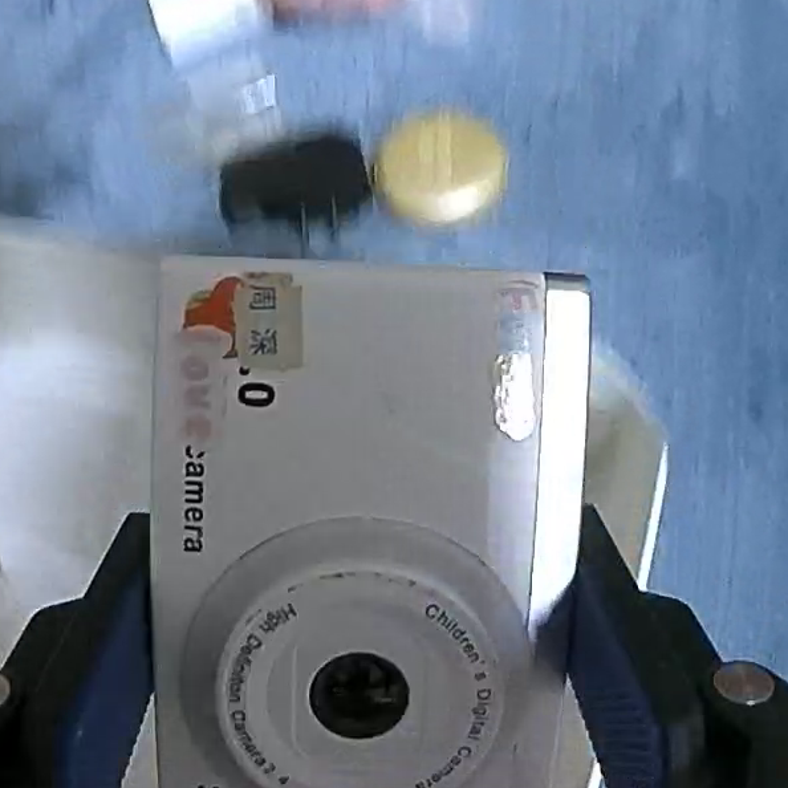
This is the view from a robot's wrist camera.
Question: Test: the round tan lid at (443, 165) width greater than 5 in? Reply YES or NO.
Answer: NO

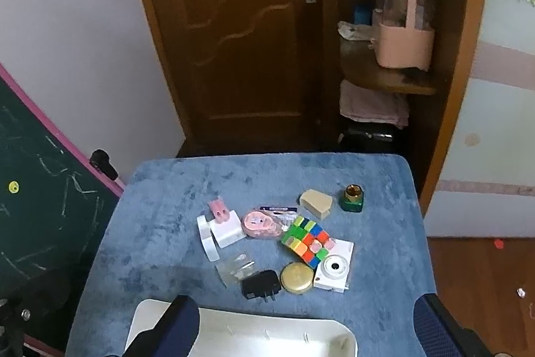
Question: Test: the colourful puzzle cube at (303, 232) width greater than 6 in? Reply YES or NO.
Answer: NO

